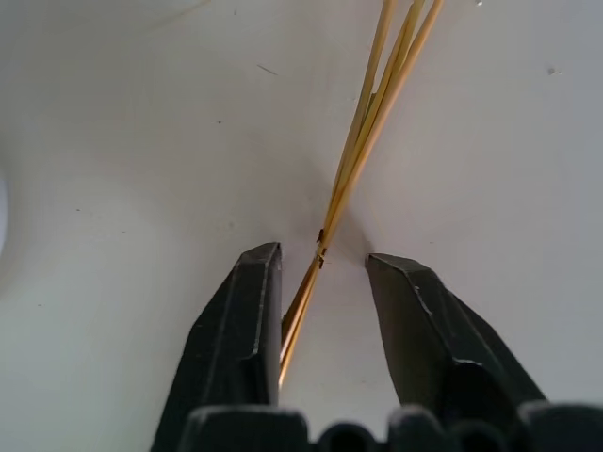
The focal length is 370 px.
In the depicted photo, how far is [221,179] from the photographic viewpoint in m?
0.107

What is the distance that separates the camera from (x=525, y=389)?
61 mm

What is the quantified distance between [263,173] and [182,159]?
0.078 feet

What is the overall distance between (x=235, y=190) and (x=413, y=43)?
6.2 centimetres

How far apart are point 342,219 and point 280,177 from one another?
0.021m

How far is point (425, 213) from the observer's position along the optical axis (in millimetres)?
104

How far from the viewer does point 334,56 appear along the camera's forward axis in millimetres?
103

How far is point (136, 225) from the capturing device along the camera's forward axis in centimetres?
10.8

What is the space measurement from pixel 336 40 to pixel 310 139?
0.028 meters

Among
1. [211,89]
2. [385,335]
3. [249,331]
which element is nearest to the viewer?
[249,331]

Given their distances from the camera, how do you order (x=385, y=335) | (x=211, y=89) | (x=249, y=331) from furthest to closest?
(x=211, y=89)
(x=385, y=335)
(x=249, y=331)

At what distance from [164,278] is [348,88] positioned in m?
0.075

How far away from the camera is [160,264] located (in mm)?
107

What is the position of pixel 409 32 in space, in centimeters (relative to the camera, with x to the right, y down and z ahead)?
(3.0, -5.1, 9.9)

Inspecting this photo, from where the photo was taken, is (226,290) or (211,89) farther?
(211,89)

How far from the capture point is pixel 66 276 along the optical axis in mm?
110

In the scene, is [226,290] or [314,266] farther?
[314,266]

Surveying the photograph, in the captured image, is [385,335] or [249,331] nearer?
[249,331]

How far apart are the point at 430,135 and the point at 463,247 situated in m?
0.032

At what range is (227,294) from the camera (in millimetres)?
72

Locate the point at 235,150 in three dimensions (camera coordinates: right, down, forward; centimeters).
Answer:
(-1.8, -2.1, 10.6)

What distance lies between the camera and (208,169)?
0.107 metres

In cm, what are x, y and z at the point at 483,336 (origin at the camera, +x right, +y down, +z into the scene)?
(3.3, 2.0, 6.6)
